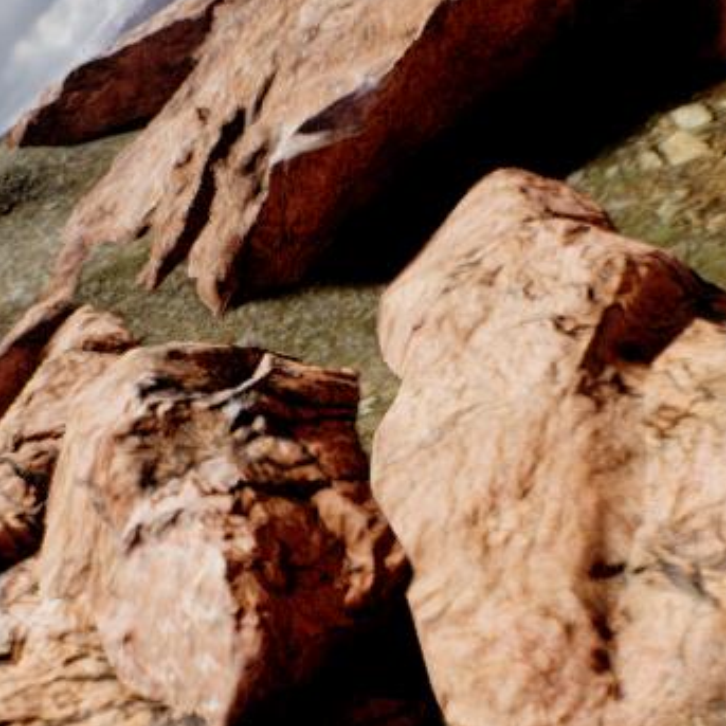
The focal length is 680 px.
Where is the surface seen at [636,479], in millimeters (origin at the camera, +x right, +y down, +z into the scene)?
(6958, 3108, 18252)

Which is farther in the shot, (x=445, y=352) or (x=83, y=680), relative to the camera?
(x=445, y=352)

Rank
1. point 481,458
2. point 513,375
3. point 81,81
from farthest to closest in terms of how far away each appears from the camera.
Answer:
point 81,81 > point 513,375 > point 481,458

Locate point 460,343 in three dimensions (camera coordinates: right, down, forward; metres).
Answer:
(3.12, -0.53, 23.28)

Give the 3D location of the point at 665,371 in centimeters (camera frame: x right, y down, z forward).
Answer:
(819, 35, 1980)

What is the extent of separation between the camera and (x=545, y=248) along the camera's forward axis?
943 inches

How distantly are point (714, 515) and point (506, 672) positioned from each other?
19.4ft

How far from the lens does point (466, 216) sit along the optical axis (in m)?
30.3

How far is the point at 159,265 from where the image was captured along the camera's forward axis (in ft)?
133

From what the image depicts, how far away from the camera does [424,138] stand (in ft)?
126

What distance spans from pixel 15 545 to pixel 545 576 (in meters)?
19.8

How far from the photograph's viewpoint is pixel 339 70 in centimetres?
3842

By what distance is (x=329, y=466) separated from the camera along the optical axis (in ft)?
67.8

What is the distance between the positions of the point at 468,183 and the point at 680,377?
1931cm

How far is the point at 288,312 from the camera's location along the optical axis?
3351 centimetres

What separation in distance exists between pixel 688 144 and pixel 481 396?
56.8ft

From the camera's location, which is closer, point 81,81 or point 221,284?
point 221,284

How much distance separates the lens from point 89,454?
886 inches

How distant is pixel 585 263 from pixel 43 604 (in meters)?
21.0

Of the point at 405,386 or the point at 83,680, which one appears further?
the point at 405,386

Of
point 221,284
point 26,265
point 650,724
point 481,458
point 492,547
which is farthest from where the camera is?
point 26,265

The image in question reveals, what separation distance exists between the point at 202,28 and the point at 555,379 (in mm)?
71847

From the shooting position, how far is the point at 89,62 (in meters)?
70.4
